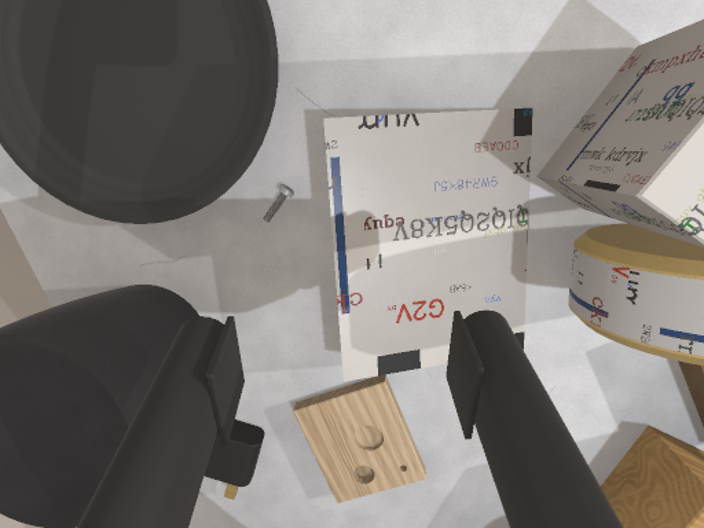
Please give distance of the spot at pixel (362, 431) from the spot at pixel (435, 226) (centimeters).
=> 12.2
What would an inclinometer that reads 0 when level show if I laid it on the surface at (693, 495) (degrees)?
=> 90
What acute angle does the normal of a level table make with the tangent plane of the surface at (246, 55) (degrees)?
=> 70
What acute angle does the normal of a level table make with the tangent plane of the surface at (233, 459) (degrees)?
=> 90
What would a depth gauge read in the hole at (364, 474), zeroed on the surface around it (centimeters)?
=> 0.6
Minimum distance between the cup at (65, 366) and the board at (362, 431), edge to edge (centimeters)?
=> 5.3
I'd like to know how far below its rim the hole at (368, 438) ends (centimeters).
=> 0.3
